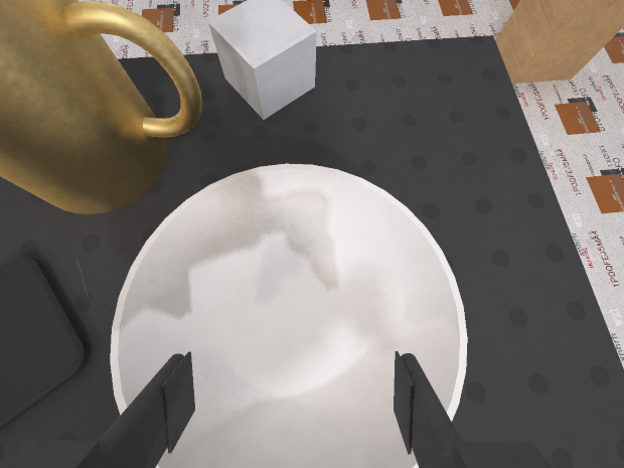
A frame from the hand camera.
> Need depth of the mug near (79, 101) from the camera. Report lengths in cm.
12.9
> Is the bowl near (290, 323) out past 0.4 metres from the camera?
no
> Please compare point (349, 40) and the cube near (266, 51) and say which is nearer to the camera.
cube near (266, 51)
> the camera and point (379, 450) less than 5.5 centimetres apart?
no
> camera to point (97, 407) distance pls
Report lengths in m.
0.154
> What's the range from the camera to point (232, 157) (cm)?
19.9
